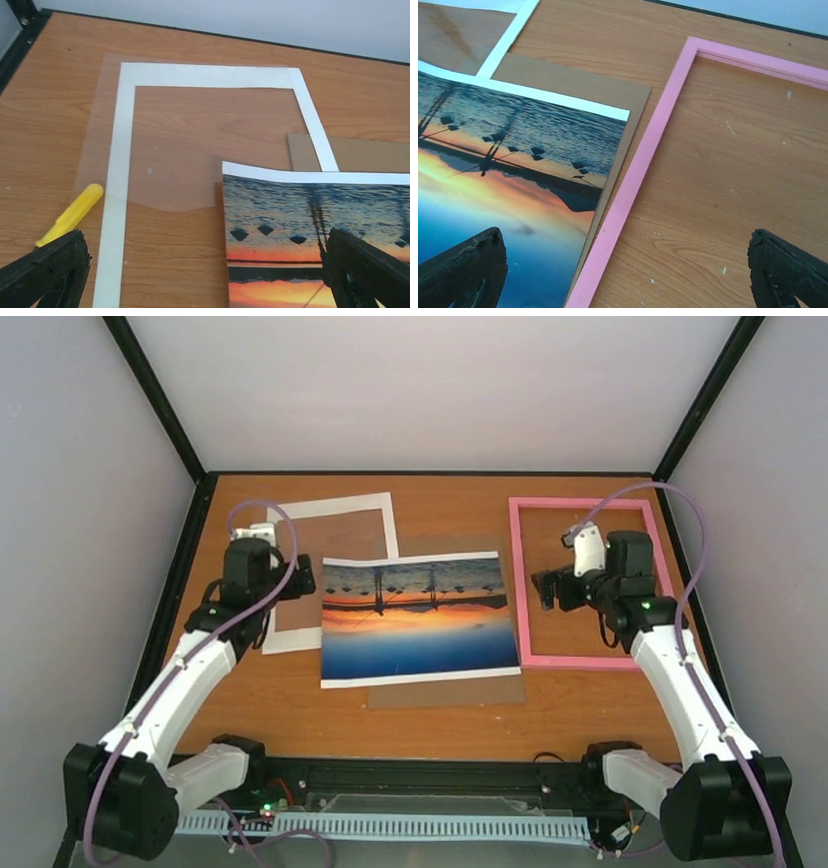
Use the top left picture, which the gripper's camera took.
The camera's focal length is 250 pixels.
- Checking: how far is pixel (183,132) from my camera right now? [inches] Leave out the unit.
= 13.7
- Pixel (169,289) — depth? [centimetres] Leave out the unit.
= 25.2
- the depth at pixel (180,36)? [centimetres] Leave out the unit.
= 45.1
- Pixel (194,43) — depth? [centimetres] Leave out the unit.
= 44.6
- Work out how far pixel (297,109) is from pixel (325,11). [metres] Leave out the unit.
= 0.198
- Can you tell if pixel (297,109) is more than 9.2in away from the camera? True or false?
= true
